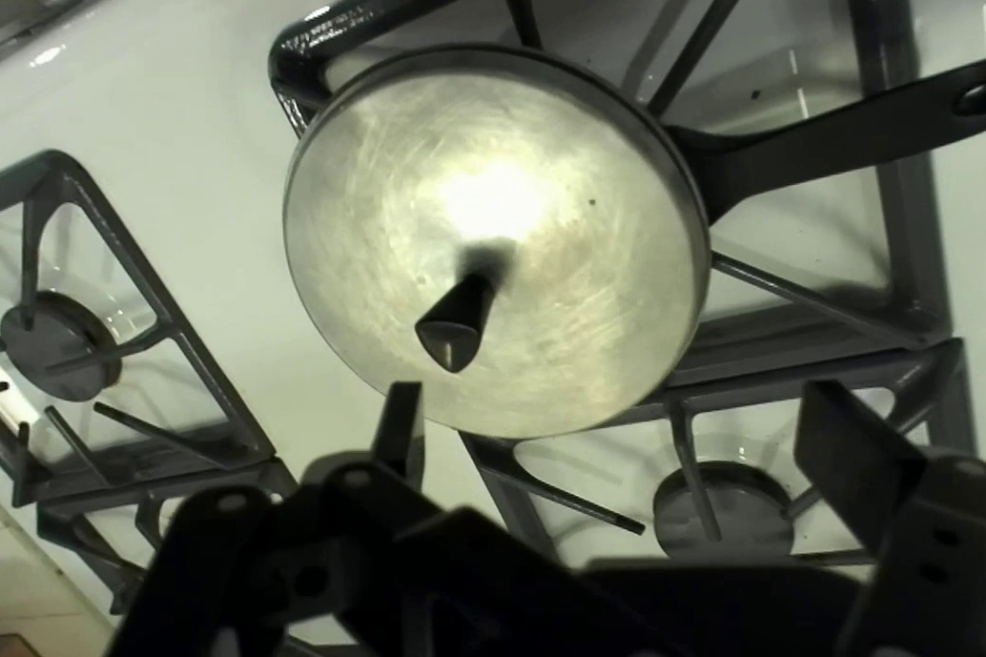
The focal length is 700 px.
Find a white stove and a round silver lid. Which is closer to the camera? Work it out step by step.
White stove: pixel (133, 88), depth ≈ 36.5 cm
Round silver lid: pixel (485, 178), depth ≈ 22.7 cm
Compare the depths: 22.7 < 36.5
Closer to the camera: round silver lid
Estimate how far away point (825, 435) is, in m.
0.148
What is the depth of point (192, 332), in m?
0.448
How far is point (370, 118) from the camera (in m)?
0.228
